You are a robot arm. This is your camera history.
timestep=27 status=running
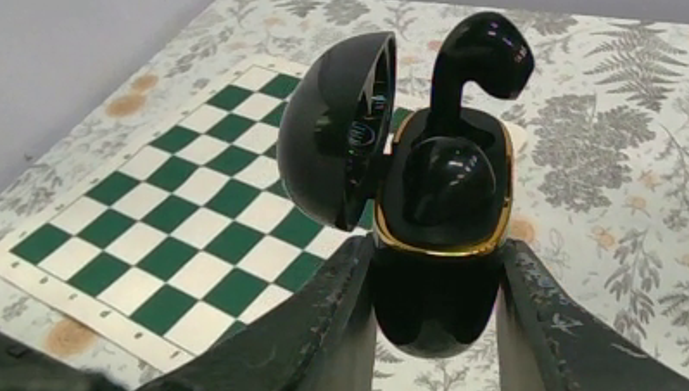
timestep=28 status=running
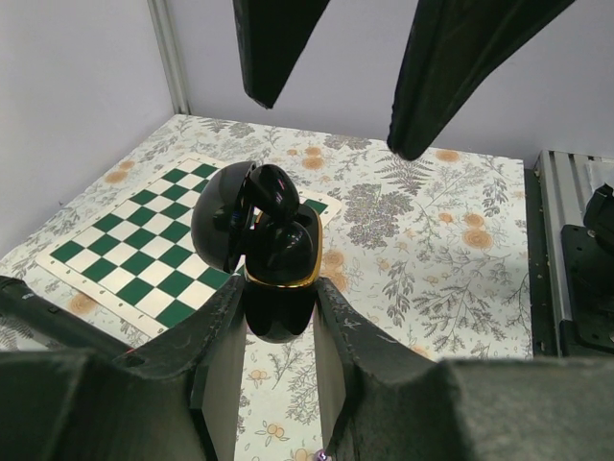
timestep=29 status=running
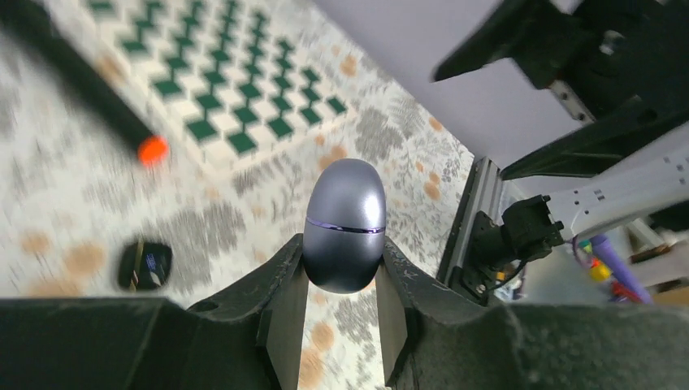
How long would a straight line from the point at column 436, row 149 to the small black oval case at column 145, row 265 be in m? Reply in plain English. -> The direct distance between the point at column 436, row 149 and the small black oval case at column 145, row 265 works out to 0.601 metres.
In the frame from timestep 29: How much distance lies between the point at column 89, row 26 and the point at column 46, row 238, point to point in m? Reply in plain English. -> In the real scene, the point at column 89, row 26 and the point at column 46, row 238 are separated by 0.298 metres, point to point.
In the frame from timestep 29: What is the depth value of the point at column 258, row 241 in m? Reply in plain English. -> The point at column 258, row 241 is at a depth of 0.418 metres.
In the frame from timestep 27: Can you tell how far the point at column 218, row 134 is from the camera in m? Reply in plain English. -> Looking through the camera, the point at column 218, row 134 is about 0.719 metres away.
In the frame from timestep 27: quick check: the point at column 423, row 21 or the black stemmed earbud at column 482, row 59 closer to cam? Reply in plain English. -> Of the point at column 423, row 21 and the black stemmed earbud at column 482, row 59, nearest the camera position is the black stemmed earbud at column 482, row 59.
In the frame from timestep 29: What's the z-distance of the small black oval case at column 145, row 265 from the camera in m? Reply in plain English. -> Relative to the camera, the small black oval case at column 145, row 265 sits at a depth of 0.319 metres.
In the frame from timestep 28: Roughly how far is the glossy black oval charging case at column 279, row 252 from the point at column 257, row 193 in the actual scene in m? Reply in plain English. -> Taking depth into account, the glossy black oval charging case at column 279, row 252 and the point at column 257, row 193 are 0.018 metres apart.
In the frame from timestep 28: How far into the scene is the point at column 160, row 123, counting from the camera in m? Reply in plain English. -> Seen from the camera, the point at column 160, row 123 lies at a depth of 0.878 metres.
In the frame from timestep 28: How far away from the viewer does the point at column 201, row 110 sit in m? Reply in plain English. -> From the look of it, the point at column 201, row 110 is 0.916 metres from the camera.
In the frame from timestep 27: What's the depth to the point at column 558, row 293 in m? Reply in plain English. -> Relative to the camera, the point at column 558, row 293 sits at a depth of 0.110 metres.
